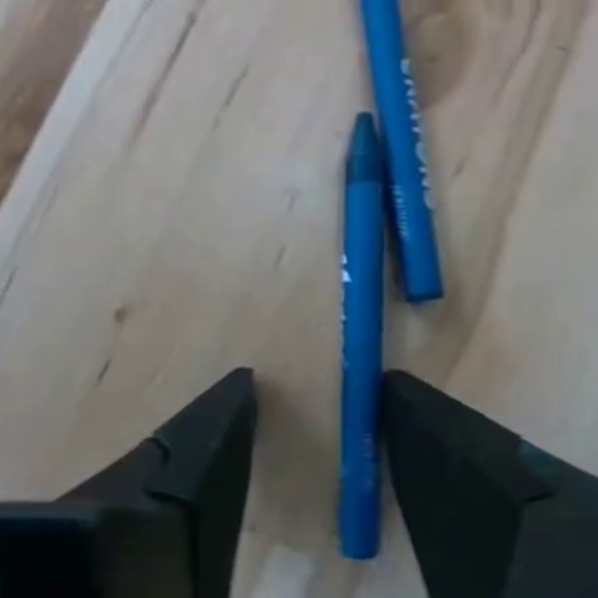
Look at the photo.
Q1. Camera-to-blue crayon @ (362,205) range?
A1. about 10.0 cm

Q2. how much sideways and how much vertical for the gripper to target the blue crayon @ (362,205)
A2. 0.6 cm to the right / 3.8 cm up

